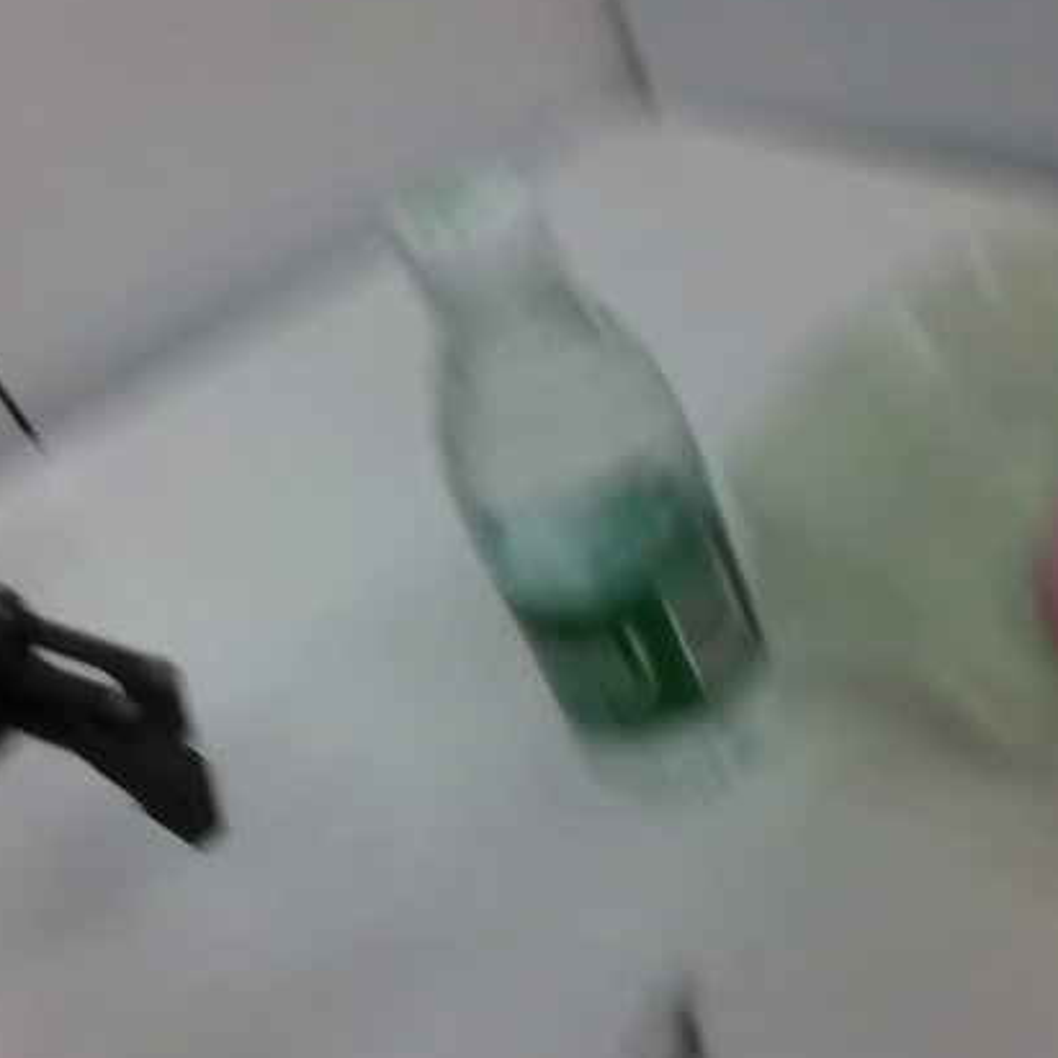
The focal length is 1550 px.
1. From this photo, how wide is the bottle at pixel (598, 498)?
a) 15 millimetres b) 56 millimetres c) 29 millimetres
b)
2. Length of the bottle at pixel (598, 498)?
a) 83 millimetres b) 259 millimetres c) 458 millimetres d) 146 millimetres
d)
